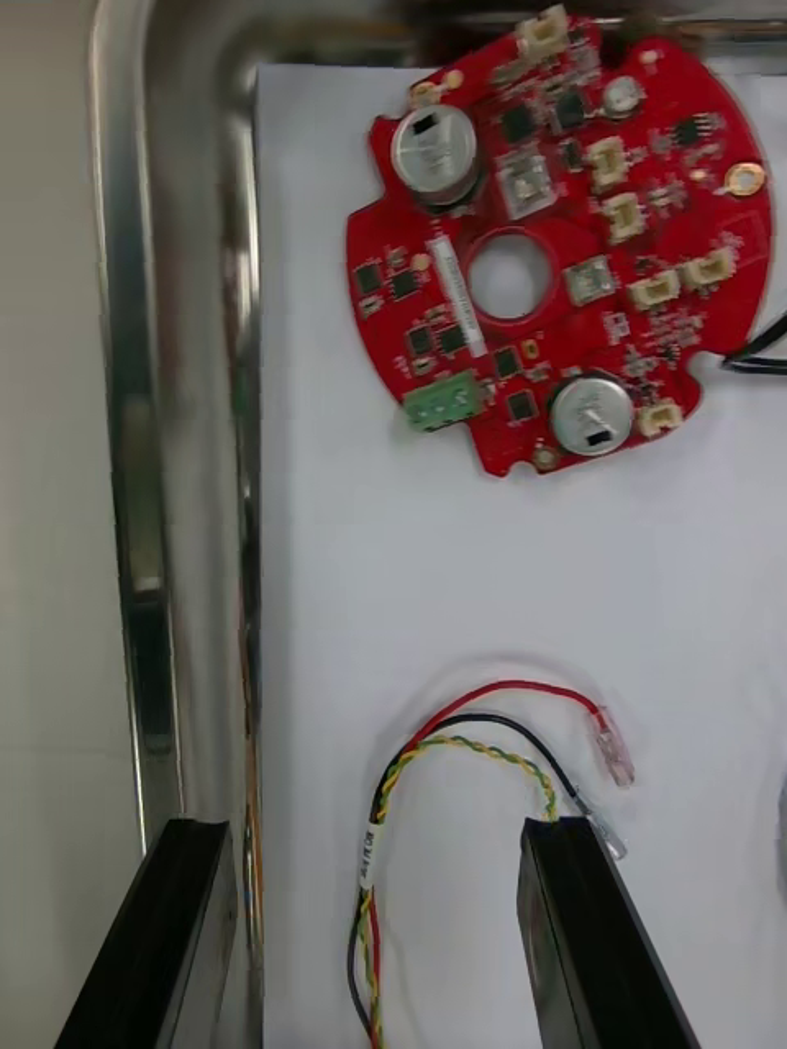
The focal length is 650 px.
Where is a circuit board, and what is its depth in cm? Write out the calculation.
Location: (651, 208)
Opposite edges: (458, 63), (666, 431)
Span in pixels = √((666 − 458)² + (431 − 63)²) = 423 px
Actual span ≈ 9.0 cm
Distance = focal length × actual span / span in pixels = 650 × 9.0 / 423 = 13.8 cm
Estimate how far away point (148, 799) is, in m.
0.16
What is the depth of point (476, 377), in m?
0.15
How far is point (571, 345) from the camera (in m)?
0.14
